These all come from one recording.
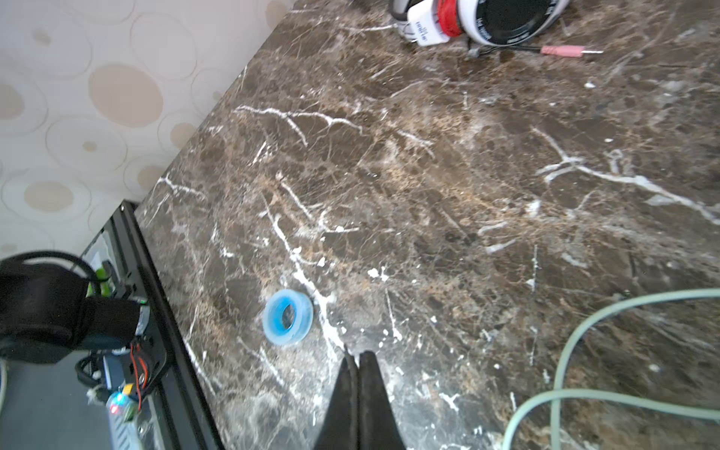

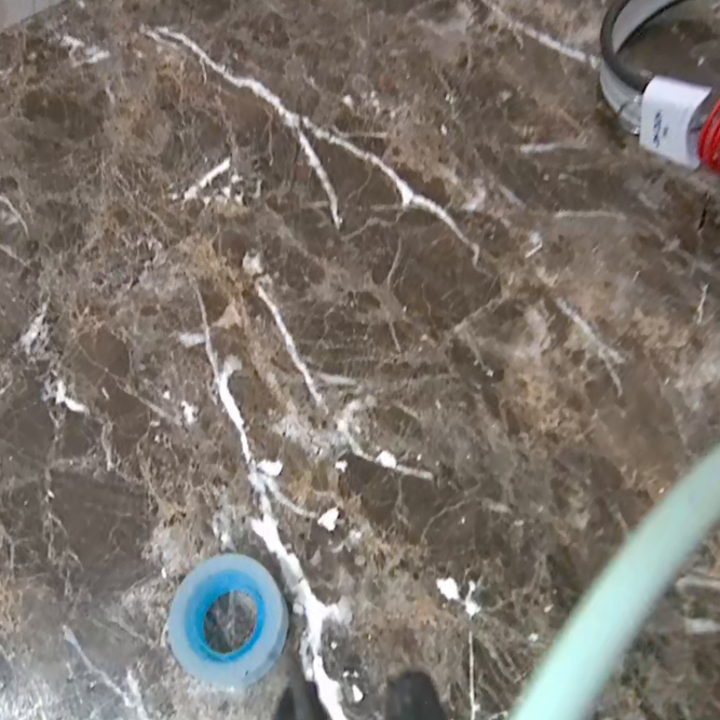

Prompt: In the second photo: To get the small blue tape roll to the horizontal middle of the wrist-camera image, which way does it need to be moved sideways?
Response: right

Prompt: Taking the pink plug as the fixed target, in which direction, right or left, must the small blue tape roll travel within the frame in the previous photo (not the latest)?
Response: right

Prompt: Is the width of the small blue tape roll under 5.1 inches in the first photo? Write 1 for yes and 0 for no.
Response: 1

